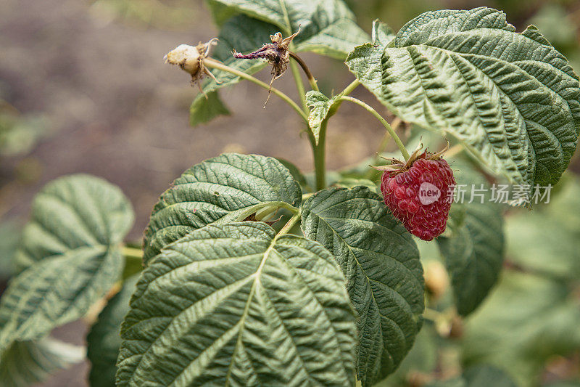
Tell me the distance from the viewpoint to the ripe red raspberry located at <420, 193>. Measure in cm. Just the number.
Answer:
16.0
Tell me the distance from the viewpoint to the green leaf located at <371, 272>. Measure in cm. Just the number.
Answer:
16.1
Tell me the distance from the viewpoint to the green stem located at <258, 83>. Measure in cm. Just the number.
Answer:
18.3
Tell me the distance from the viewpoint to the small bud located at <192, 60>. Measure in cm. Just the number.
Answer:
16.9
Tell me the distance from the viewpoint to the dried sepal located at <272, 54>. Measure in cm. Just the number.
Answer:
16.1
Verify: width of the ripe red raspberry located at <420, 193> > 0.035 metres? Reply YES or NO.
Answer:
NO.
